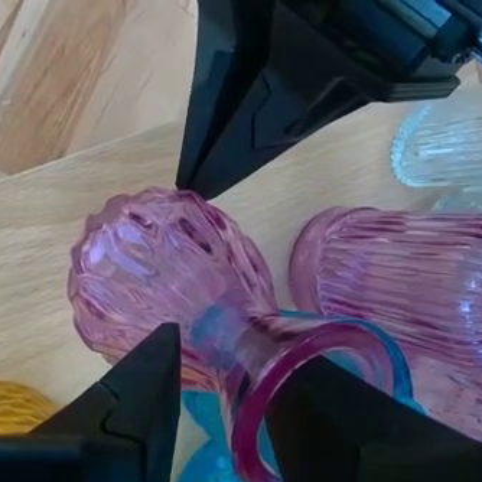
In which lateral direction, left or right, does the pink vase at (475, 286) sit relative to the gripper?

Right

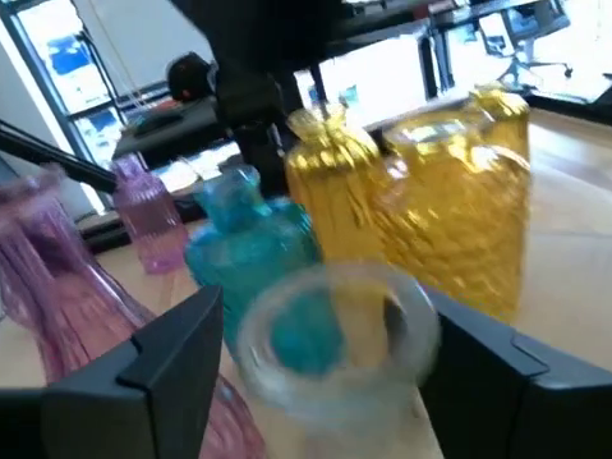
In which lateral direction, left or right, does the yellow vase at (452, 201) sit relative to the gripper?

Right

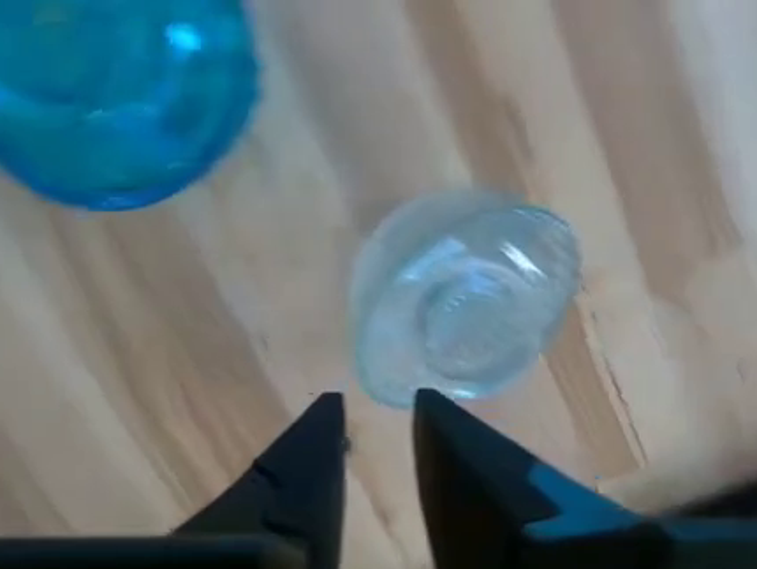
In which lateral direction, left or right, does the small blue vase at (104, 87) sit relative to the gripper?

Left

